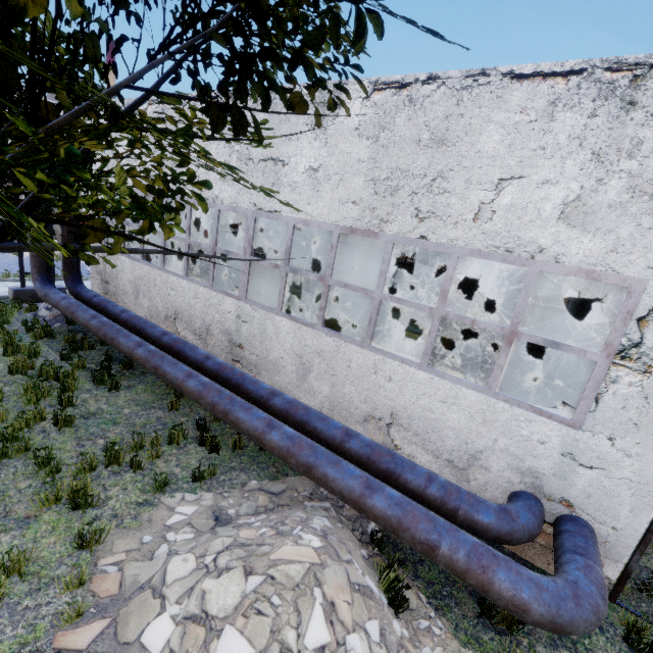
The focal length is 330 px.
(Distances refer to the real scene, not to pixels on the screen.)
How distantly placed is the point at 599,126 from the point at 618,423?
14.5ft

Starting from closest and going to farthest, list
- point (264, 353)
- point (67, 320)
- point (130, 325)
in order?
point (264, 353), point (130, 325), point (67, 320)

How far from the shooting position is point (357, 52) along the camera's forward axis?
190 centimetres

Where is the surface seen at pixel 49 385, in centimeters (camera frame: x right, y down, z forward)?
(-711, 151, 838)

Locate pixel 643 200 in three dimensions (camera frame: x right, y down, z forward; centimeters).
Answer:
(439, -175, 452)

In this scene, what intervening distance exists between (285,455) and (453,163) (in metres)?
6.03

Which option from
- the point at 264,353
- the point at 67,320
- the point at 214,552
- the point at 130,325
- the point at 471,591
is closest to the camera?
the point at 214,552

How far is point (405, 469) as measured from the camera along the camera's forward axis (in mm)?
5859

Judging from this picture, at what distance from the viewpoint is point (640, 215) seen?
456 cm

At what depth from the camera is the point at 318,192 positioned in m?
7.35

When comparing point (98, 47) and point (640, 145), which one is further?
point (640, 145)

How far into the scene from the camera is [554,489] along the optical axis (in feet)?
18.3

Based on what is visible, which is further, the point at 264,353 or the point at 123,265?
the point at 123,265

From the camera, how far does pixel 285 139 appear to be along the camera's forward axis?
7652mm

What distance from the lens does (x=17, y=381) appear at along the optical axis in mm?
8305

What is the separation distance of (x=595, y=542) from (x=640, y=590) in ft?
6.66

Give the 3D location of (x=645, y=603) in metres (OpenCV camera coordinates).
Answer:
(5.46, 4.74, 5.59)

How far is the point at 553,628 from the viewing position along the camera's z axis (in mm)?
3957

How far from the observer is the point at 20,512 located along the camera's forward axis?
5105mm

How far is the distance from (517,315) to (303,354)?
187 inches

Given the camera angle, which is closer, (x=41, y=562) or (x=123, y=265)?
(x=41, y=562)

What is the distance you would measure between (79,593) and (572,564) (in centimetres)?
667

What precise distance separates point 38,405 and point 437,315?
8501 mm
